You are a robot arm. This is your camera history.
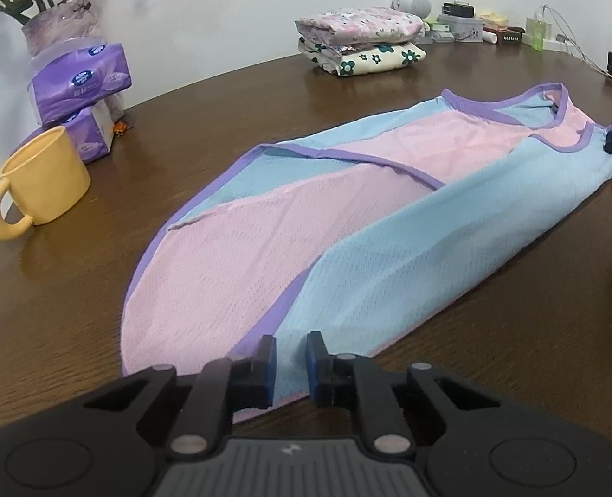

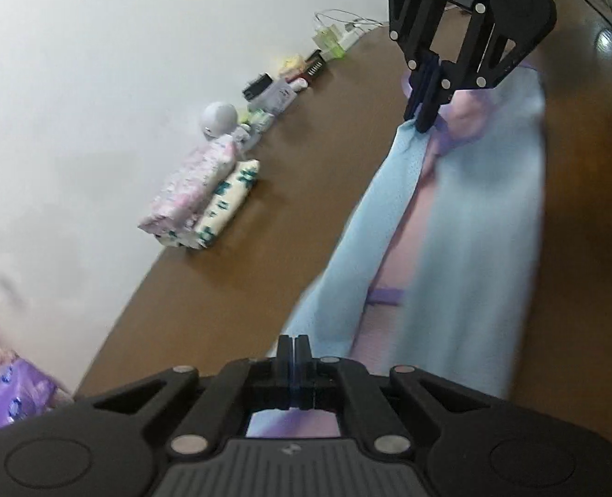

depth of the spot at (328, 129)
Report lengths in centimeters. 50.6
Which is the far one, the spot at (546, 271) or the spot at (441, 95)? spot at (441, 95)
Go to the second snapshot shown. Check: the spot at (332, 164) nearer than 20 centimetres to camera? Nope
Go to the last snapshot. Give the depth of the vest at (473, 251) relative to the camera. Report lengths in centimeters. 20.3
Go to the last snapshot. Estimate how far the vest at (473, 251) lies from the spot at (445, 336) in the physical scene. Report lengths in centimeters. 6.1
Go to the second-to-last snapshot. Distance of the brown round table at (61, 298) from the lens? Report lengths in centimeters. 21.9
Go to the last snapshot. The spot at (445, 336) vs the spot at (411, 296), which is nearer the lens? spot at (445, 336)
